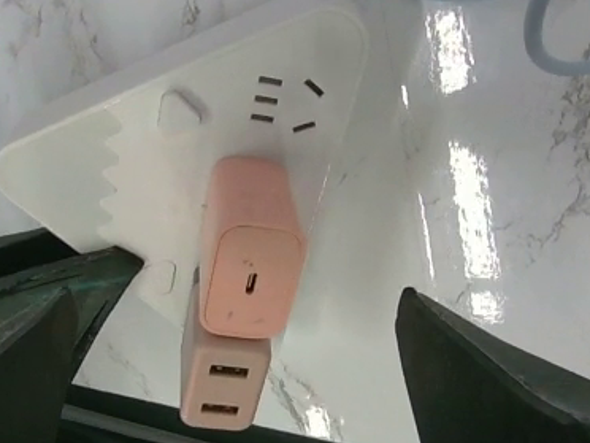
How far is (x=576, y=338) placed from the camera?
217 mm

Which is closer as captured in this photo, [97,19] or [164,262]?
[164,262]

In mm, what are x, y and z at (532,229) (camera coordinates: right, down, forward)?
(78, 3, 212)

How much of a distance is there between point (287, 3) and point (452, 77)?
0.06m

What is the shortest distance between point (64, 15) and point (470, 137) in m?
0.20

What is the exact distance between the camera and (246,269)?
17.9 cm

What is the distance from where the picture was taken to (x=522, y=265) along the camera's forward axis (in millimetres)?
218

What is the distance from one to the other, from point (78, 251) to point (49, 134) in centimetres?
4.8

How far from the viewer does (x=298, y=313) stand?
0.28 meters

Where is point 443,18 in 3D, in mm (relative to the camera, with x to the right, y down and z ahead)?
(47, -66, 204)

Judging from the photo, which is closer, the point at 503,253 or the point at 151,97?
the point at 151,97

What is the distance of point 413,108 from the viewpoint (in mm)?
219

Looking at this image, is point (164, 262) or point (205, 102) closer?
point (205, 102)

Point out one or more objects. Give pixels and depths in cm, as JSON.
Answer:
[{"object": "white triangular socket block", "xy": [199, 124], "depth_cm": 19.9}]

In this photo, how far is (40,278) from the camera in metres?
0.21

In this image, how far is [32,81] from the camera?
1.041 feet

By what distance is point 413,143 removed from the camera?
0.22 metres

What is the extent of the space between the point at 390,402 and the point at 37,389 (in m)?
0.18
